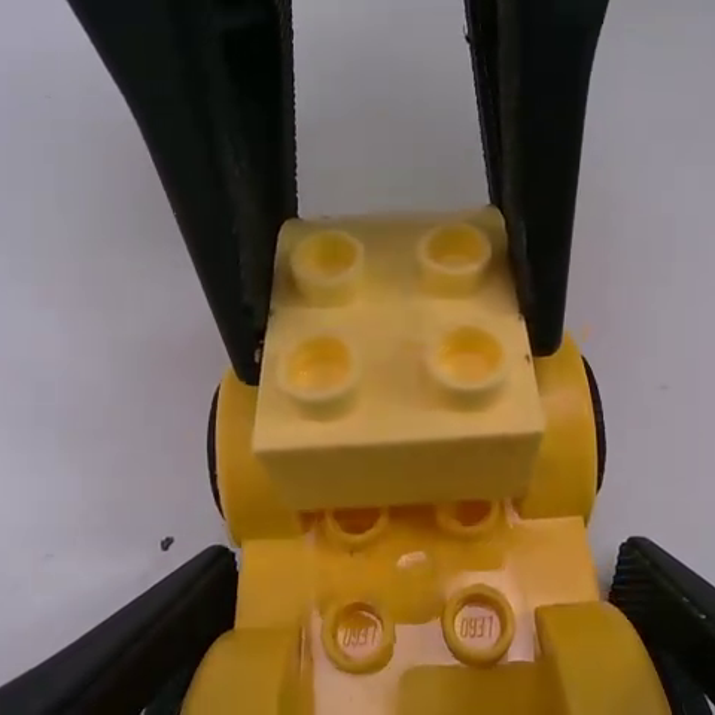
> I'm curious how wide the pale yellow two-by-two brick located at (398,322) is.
0.032 meters
